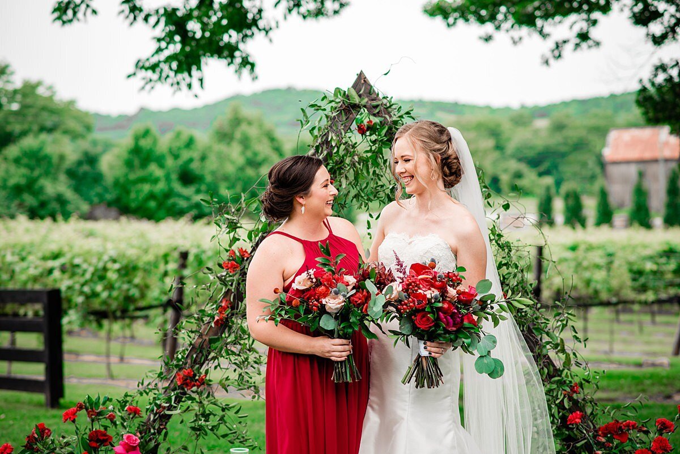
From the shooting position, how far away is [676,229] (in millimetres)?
22172

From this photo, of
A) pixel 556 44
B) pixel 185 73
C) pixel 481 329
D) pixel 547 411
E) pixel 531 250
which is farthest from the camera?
pixel 531 250

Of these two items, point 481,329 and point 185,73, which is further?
point 185,73

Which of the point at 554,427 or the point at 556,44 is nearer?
the point at 554,427

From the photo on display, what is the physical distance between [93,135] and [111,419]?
67.7 meters

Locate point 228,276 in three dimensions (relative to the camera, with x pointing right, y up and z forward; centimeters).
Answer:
(-78, -35, 418)

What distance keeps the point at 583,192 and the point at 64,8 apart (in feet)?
226

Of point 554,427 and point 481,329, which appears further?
point 554,427

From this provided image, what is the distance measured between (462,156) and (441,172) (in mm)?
172

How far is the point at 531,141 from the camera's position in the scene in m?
74.4

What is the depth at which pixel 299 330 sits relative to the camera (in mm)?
3117

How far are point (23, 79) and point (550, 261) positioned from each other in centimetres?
6940

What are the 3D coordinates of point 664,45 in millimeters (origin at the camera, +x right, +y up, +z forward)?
(4553, 2540, 8359)

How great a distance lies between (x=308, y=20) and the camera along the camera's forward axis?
1031cm

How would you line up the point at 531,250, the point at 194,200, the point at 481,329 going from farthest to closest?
the point at 194,200, the point at 531,250, the point at 481,329

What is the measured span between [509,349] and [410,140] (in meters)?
1.35

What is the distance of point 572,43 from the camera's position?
31.6 feet

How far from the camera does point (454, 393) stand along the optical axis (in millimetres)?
3252

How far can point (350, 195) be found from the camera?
4.61m

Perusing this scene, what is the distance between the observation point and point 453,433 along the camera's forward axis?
315cm

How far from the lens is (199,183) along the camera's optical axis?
2297 inches

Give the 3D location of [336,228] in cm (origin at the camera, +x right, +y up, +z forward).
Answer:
(-2, -1, 343)

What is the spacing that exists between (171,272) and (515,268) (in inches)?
237
